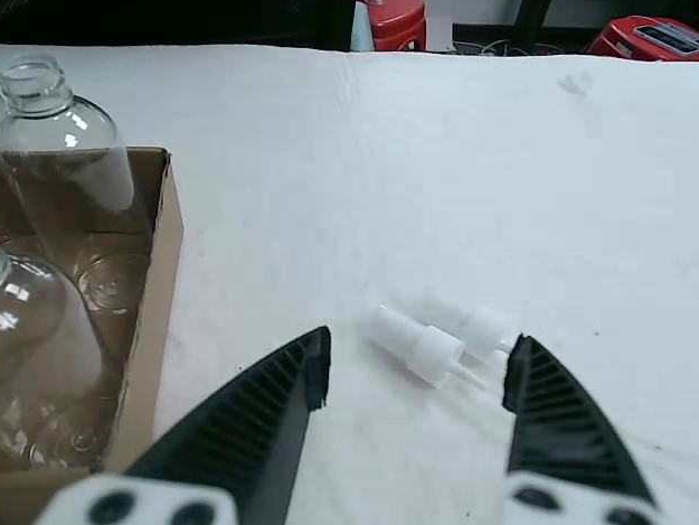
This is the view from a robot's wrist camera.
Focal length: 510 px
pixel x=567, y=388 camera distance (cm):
10.8
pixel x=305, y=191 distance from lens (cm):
29.8
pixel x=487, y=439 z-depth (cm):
20.9
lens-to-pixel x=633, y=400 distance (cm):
22.6
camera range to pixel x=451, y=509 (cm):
19.1
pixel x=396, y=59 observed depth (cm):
40.9
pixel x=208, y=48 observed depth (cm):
40.2
